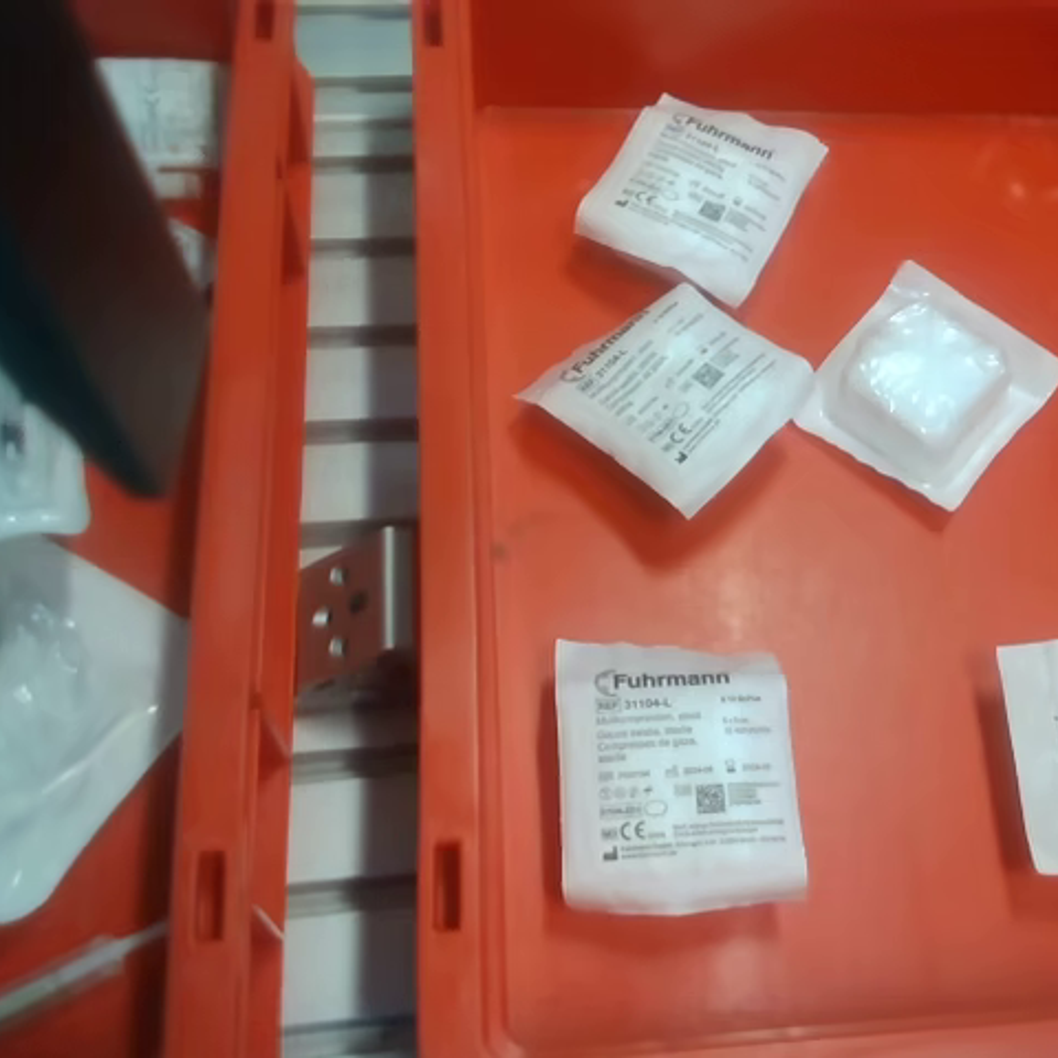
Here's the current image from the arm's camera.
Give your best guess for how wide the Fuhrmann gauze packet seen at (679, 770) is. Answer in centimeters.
6.9 centimeters
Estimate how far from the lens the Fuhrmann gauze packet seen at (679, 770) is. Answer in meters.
0.397 meters
